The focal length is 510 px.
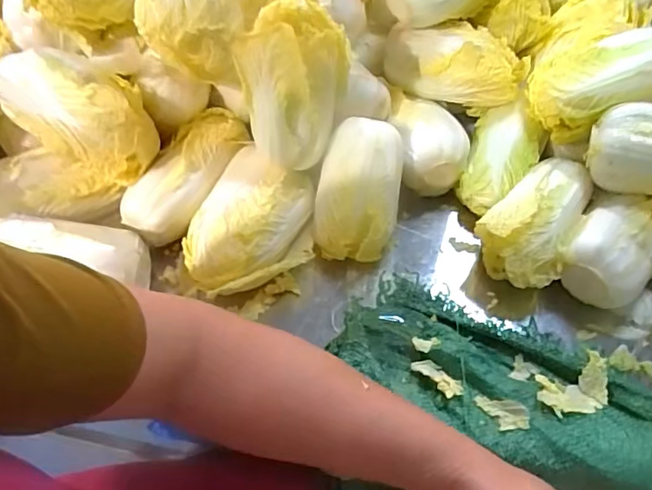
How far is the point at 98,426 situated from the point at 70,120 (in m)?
0.38

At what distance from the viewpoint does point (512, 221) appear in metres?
0.40

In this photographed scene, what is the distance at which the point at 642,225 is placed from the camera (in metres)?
0.39

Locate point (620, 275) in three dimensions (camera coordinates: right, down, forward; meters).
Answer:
(0.232, 0.023, 0.372)

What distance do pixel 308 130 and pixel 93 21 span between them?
196mm

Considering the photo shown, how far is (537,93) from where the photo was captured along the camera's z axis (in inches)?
17.42

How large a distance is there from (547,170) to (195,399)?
343 mm

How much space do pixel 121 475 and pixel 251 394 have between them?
20.0 centimetres

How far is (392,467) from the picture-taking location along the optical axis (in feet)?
1.04

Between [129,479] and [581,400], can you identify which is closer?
[581,400]

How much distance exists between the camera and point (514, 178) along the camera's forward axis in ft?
1.50

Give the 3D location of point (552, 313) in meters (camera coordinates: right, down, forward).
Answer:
(0.199, 0.061, 0.423)

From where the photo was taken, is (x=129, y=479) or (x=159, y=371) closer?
(x=159, y=371)

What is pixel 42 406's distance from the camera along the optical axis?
0.27m

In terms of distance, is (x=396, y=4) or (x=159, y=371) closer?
(x=159, y=371)

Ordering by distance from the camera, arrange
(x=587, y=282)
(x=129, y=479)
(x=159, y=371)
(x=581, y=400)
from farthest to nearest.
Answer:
(x=129, y=479), (x=587, y=282), (x=581, y=400), (x=159, y=371)

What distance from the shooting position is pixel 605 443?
1.093 feet

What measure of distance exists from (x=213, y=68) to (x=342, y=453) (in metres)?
0.30

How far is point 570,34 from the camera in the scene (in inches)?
19.05

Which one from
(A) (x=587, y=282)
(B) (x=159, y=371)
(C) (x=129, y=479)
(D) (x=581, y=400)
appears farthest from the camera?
(C) (x=129, y=479)

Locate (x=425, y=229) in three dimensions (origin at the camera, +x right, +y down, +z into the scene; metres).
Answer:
(0.097, -0.014, 0.485)

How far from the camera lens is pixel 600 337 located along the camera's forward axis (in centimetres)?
40.4

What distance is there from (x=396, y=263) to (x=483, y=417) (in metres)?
0.16
